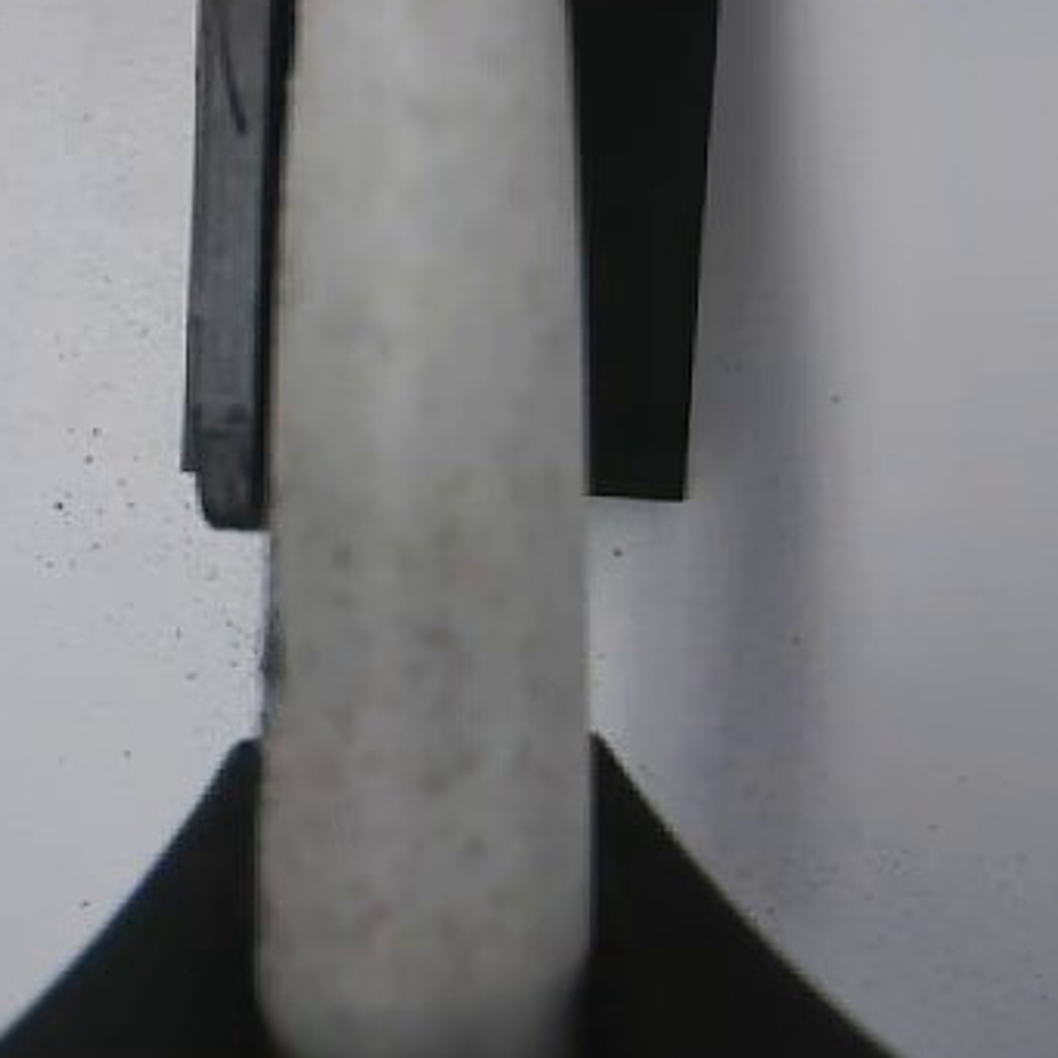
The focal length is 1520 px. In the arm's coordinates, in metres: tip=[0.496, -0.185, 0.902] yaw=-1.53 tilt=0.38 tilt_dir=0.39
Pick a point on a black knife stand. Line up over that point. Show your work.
Black knife stand: pixel (634, 169)
Where the gripper would land: (422, 864)
Error right in the picture ≈ 0.019 m
Error up in the picture ≈ 0.074 m
Picture right, in the arm's axes = (cos(yaw), sin(yaw)) = (cos(-1.53), sin(-1.53)) = (0.041, -0.999)
Picture up, in the arm's axes = (-sin(yaw), cos(yaw)) = (0.999, 0.041)
Move = error right × picture right + error up × picture up = 0.019 × (0.041, -0.999) + 0.074 × (0.999, 0.041) = (0.075, -0.016) m
Target = tip + move = (0.496, -0.185) + (0.075, -0.016) = (0.571, -0.201) m
Distance to move = √(0.075² + (-0.016)²) = 0.077 m
Lined up before the move (within 0.02 m)? 0.077 ≥ 0.02, so no
